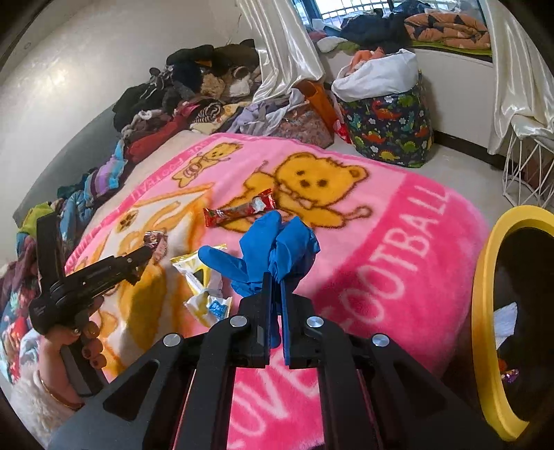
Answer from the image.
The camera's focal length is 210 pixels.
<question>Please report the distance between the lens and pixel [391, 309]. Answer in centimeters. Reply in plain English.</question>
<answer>Its depth is about 15.9 centimeters.</answer>
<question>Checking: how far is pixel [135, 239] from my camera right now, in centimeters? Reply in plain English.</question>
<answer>That's 39.9 centimeters.</answer>
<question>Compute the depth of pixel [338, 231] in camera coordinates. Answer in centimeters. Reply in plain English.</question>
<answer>Estimated at 23.9 centimeters.</answer>
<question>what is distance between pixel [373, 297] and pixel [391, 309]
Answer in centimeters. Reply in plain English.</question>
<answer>Roughly 2.0 centimeters.</answer>
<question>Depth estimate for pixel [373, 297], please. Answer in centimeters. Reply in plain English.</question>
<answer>17.1 centimeters or so.</answer>
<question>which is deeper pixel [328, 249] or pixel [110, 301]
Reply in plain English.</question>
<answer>Pixel [110, 301] sits farther back.</answer>
